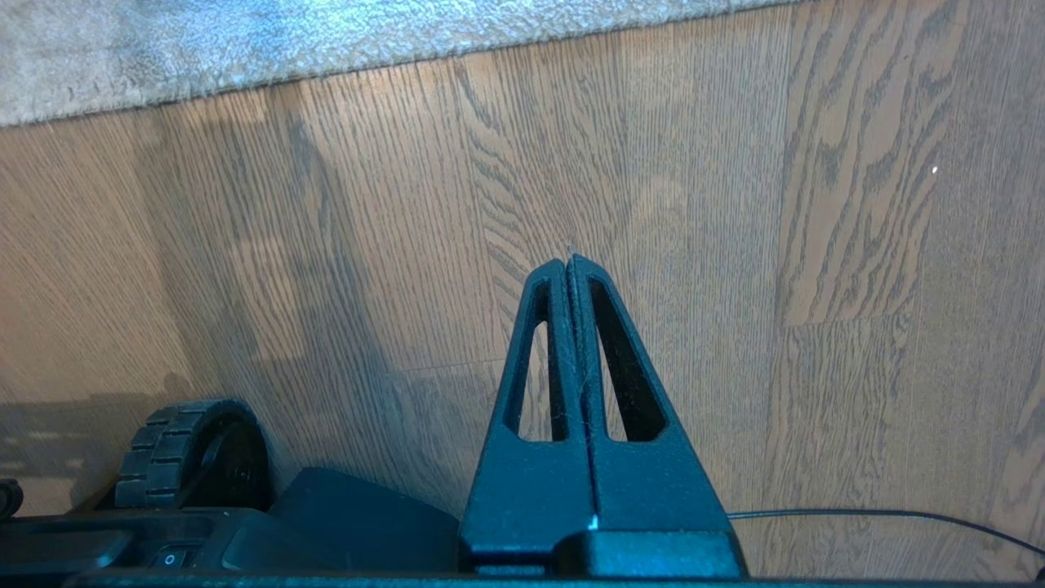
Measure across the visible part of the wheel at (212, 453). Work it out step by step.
True size ≈ 12.9 cm
Opposite edges: (126, 453), (266, 454)
Size in pixels = sqrt((266 - 126)^2 + (454 - 453)^2) = 140 px
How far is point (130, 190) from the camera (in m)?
0.445
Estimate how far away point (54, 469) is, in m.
0.576
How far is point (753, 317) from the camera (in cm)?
47.8
